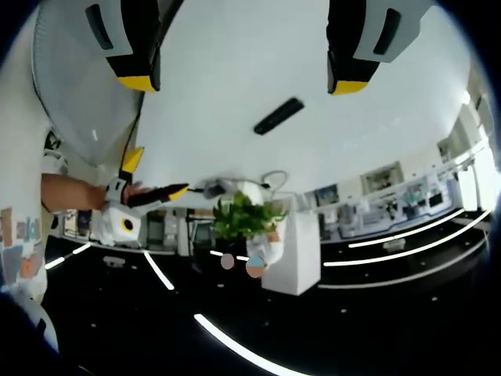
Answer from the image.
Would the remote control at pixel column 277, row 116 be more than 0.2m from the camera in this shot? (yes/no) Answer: yes
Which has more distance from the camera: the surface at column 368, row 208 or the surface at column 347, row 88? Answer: the surface at column 368, row 208
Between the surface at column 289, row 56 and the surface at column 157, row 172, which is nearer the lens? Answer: the surface at column 289, row 56
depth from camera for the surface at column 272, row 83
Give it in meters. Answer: 0.28m
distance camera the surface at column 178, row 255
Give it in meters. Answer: 4.06m
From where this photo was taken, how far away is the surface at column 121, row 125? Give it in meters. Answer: 0.29m
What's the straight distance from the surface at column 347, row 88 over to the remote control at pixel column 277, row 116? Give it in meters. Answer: 0.30m
